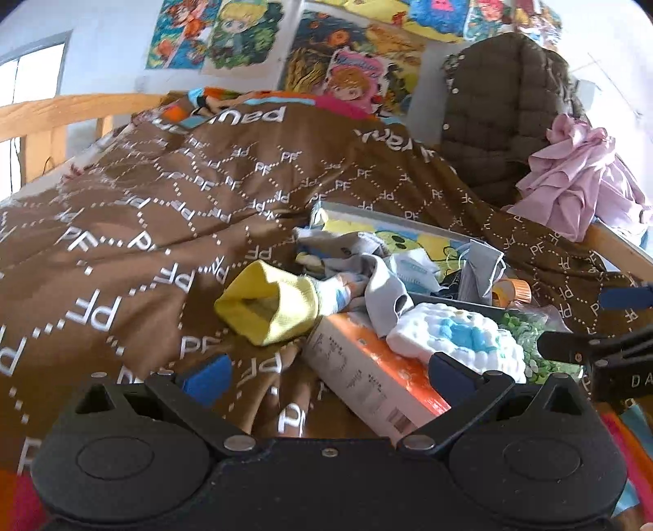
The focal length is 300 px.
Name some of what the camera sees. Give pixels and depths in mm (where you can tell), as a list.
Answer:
- grey tray [402, 222]: 562 mm
- brown blanket [163, 213]: 291 mm
- pink garment [579, 184]: 508 mm
- quilted dark jacket [502, 106]: 713 mm
- grey cloth [383, 286]: 265 mm
- wooden bed rail [61, 110]

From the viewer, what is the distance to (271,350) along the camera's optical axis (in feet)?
0.70

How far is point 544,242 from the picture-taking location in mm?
506

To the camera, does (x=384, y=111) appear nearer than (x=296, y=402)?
No

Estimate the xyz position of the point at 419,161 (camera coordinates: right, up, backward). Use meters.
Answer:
(0.220, 0.294, -0.691)

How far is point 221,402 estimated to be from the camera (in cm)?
16.1

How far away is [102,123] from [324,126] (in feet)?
1.73

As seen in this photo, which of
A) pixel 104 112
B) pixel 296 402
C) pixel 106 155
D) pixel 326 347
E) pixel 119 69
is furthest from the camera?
pixel 119 69

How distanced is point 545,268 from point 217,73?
3.940ft

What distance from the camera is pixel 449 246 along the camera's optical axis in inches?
22.12

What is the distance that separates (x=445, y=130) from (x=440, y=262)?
63.2 cm

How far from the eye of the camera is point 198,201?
1.238 feet

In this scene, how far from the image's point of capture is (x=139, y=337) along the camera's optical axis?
0.553ft

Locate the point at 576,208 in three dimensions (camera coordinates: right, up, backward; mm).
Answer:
(555, 164, -506)

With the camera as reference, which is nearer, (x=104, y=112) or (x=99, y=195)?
(x=99, y=195)

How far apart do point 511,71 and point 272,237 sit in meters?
0.91

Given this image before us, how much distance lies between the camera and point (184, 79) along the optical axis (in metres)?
0.88

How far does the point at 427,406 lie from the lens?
0.600 feet
